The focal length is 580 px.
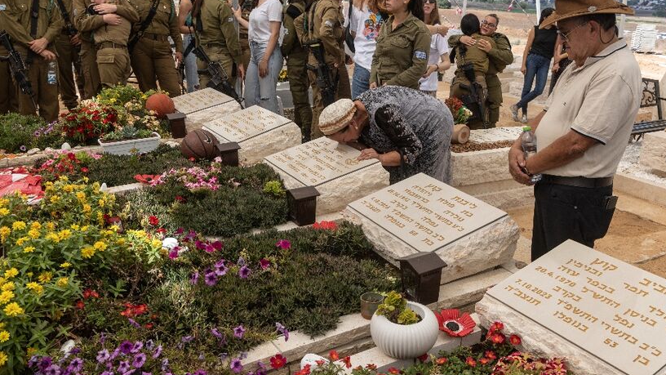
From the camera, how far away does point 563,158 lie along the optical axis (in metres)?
3.17

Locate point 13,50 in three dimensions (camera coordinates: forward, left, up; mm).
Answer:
(7761, 4265, 1831)

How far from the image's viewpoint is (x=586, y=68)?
3.13 meters

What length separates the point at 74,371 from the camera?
284cm

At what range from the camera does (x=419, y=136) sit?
4.94 m

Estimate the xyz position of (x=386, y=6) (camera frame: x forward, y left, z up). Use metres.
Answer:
(5.89, -0.55, 1.85)

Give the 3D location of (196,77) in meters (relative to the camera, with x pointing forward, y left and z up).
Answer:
(10.06, 2.38, 1.92)

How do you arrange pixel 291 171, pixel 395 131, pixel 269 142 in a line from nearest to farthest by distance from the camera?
1. pixel 395 131
2. pixel 291 171
3. pixel 269 142

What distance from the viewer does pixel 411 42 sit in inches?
235

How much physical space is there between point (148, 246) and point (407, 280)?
1755 millimetres

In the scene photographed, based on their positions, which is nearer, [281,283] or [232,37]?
[281,283]

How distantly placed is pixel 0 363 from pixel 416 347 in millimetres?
2062

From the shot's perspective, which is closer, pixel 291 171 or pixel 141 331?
pixel 141 331

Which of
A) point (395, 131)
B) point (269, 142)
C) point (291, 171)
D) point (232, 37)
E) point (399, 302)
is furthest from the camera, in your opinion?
point (232, 37)

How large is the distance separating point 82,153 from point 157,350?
12.1 ft

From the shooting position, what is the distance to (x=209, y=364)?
3.00 metres

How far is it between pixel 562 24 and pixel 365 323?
203 cm

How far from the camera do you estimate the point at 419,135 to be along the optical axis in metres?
4.93

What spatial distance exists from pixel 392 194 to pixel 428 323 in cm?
168

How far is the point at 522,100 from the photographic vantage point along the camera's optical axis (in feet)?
33.9

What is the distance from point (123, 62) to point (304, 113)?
8.63 feet

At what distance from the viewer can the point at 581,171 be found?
10.5 ft

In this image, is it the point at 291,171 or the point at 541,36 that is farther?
the point at 541,36
